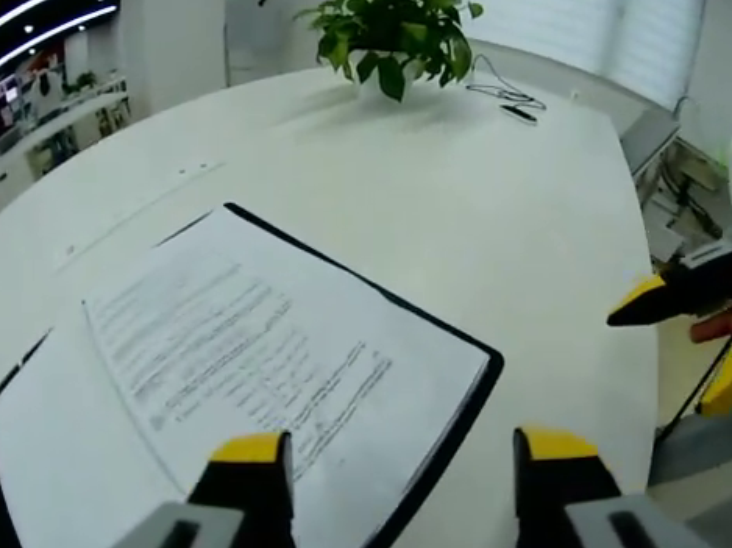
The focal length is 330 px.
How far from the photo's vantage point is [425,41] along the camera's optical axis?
49.9 centimetres

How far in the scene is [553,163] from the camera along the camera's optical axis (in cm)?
49.1

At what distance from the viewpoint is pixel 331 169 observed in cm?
40.9

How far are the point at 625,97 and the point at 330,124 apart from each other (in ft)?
6.657

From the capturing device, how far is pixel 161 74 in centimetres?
183.1

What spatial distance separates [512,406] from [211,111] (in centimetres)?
84.6

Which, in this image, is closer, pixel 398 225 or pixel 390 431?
pixel 390 431

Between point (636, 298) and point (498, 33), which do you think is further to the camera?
point (498, 33)

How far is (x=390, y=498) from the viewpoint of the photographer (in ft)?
0.444

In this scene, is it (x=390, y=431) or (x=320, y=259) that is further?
(x=320, y=259)

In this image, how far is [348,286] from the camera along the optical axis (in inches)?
9.57

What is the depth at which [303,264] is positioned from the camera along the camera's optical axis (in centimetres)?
26.1

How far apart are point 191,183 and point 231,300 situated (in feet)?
0.834

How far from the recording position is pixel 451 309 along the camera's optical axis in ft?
0.790

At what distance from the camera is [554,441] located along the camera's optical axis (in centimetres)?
8.2

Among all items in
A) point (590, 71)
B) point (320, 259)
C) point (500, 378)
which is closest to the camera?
point (500, 378)

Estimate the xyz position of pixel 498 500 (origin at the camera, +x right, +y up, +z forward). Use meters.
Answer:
(0.069, -0.124, 0.137)

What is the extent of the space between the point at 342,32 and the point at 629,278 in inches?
26.85

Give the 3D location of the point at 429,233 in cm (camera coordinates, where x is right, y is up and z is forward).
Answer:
(6.1, 3.9, 31.1)

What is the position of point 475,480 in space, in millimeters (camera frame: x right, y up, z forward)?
(57, -114, 148)

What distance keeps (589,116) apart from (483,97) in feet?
1.769

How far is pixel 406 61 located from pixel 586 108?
1.136 meters

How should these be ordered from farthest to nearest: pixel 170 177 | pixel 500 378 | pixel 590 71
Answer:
1. pixel 590 71
2. pixel 170 177
3. pixel 500 378
